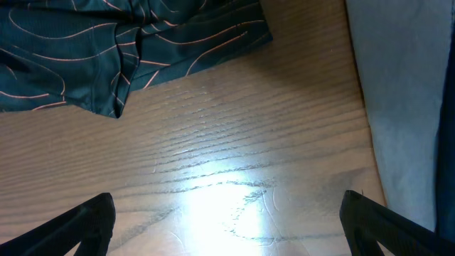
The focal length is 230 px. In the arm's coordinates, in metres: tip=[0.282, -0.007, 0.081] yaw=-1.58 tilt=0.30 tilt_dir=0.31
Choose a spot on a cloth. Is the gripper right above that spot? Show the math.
Cloth: pixel (89, 50)
Going straight down, the gripper lands at: (237, 153)
Gap right in the picture ≈ -0.120 m
Gap up in the picture ≈ 0.082 m
Picture right, in the arm's axes = (cos(yaw), sin(yaw)) = (cos(-1.58), sin(-1.58)) = (-0.009, -1.000)
Picture up, in the arm's axes = (-sin(yaw), cos(yaw)) = (1.000, -0.009)
Move = gap right · picture right + gap up · picture up = -0.120 · (-0.009, -1.000) + 0.082 · (1.000, -0.009) = (0.083, 0.119) m
Goal = tip + move = (0.282, -0.007) + (0.083, 0.119) = (0.365, 0.112) m
Length of the move = √(0.083² + 0.119²) = 0.145 m
Lined up (within 0.02 m)? 0.145 ≥ 0.02, so no
